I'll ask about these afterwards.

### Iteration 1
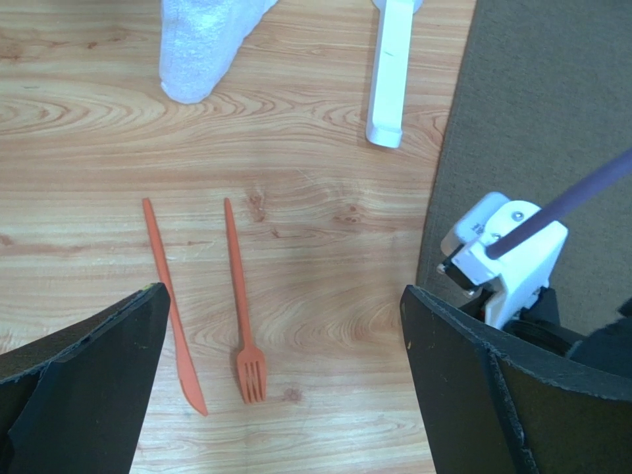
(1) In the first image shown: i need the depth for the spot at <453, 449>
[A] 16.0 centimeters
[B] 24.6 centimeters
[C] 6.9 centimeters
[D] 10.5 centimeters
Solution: [D] 10.5 centimeters
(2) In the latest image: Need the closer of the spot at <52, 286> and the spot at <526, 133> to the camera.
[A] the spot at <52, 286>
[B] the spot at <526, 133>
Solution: [A] the spot at <52, 286>

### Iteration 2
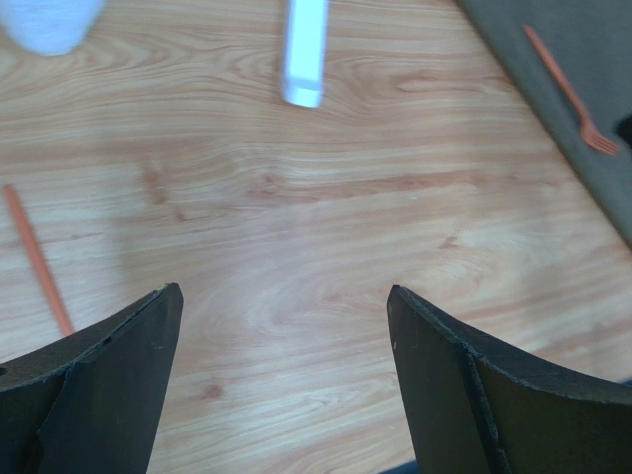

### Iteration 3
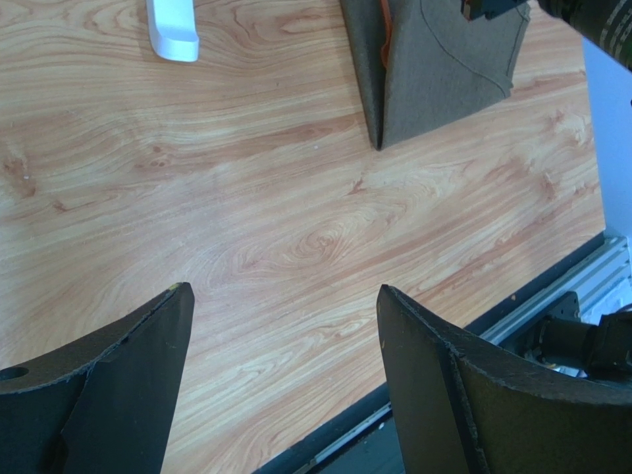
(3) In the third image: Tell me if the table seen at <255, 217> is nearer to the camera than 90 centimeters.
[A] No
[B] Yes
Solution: [B] Yes
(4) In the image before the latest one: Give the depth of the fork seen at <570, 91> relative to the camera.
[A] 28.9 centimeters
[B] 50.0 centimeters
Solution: [B] 50.0 centimeters
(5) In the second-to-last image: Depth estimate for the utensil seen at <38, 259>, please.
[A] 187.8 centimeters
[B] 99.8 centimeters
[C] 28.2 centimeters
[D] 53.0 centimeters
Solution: [C] 28.2 centimeters
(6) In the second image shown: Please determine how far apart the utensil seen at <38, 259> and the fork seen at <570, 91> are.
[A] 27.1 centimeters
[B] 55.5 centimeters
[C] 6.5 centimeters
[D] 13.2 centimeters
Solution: [B] 55.5 centimeters
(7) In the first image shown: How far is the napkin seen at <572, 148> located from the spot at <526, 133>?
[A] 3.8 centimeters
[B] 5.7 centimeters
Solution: [B] 5.7 centimeters
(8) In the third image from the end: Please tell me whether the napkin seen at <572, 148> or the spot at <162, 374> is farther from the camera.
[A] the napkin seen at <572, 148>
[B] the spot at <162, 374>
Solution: [A] the napkin seen at <572, 148>
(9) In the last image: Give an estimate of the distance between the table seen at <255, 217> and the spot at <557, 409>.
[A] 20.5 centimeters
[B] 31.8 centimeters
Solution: [B] 31.8 centimeters
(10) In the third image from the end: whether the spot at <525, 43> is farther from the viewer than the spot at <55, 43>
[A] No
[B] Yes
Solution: [B] Yes
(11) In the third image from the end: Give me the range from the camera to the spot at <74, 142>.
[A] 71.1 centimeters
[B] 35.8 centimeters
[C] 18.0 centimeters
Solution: [B] 35.8 centimeters
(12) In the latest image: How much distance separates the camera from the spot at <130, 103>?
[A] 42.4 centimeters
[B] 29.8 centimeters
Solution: [B] 29.8 centimeters
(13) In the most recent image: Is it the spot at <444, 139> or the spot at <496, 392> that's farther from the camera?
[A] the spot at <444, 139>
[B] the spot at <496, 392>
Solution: [A] the spot at <444, 139>
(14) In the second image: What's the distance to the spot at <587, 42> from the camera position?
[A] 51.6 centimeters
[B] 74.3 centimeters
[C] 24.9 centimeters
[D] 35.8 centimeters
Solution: [A] 51.6 centimeters
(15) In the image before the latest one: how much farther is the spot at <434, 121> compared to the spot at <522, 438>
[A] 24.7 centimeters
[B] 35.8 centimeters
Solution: [B] 35.8 centimeters
